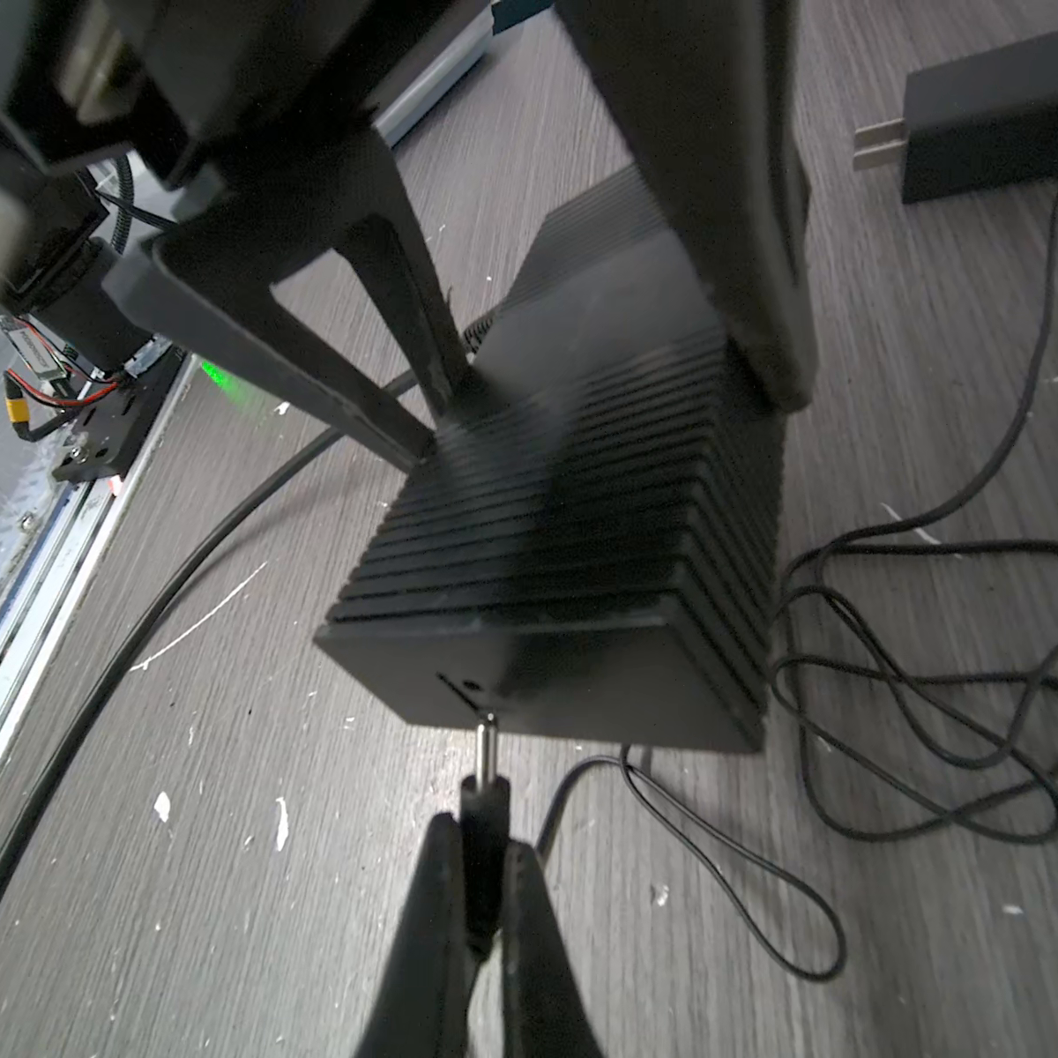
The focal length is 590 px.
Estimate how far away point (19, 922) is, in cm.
22.9
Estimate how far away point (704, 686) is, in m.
0.065
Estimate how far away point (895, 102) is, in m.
0.241
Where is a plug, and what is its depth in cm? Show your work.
Position in the image: (995, 122)
Opposite edges: (961, 58), (997, 186)
Size in pixels = √((997 - 961)² + (186 - 58)²) = 133 px
Real size ≈ 4.2 cm
Depth = focal length × real size / size in pixels = 590 × 4.2 / 133 = 18.6 cm
